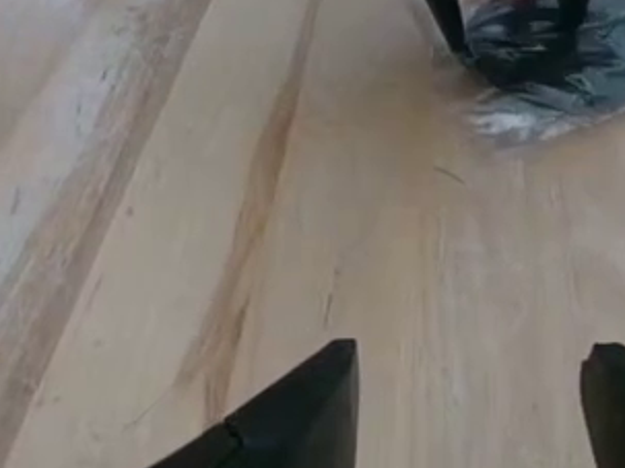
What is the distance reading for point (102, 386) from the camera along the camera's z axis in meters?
0.175

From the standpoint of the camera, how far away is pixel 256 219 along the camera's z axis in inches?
8.31

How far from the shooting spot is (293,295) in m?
0.190

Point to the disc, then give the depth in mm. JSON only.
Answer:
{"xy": [623, 38], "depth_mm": 269}

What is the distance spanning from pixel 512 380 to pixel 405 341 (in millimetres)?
30

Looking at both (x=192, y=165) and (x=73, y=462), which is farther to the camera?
(x=192, y=165)

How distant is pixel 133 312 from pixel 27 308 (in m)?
0.029

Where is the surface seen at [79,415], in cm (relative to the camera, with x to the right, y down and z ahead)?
(-5.6, 4.4, 17.0)

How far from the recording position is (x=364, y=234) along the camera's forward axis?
0.671 ft

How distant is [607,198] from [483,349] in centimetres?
7.5

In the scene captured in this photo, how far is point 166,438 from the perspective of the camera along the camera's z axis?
0.165 meters

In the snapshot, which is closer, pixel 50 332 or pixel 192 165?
pixel 50 332

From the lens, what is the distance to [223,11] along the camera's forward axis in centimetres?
29.4

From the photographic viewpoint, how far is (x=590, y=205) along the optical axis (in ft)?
0.680

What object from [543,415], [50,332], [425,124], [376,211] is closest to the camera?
[543,415]

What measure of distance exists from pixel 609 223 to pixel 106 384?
153 millimetres

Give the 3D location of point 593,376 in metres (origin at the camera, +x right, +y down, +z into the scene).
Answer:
(0.042, 0.022, 0.096)

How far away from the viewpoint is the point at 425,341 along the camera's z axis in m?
0.178
